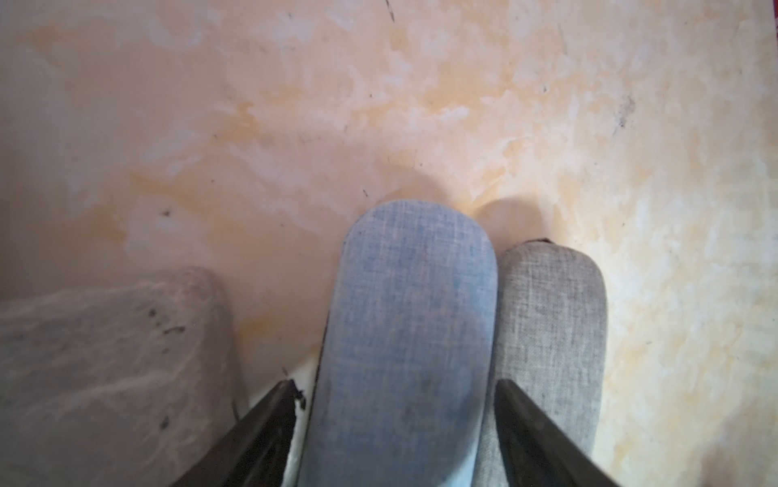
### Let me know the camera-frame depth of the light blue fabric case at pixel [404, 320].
~88 mm

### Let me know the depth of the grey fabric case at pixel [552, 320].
~108 mm

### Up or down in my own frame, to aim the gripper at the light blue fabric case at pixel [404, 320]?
up

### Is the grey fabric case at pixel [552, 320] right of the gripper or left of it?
right

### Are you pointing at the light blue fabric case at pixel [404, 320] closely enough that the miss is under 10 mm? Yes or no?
no

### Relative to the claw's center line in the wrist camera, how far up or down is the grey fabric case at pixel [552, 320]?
up: 13 mm

